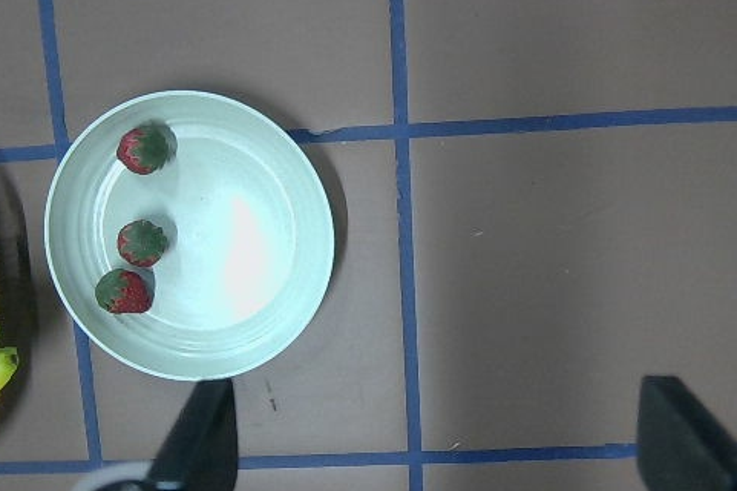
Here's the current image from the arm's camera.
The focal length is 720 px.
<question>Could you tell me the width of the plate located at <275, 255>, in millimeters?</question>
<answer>198</answer>
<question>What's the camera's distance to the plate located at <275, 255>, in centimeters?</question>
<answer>49.9</answer>
